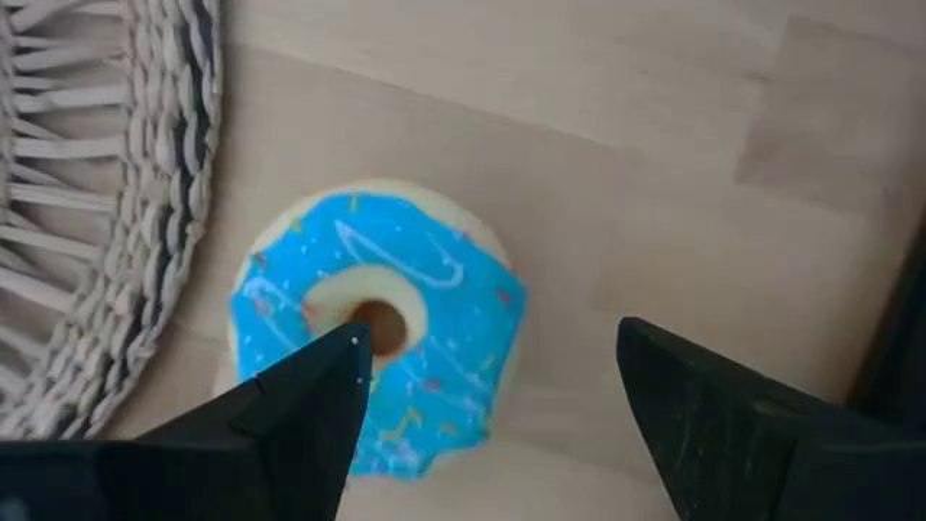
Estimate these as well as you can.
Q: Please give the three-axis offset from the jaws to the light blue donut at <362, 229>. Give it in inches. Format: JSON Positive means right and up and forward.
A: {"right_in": -1.4, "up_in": 0.9, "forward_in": 0.6}
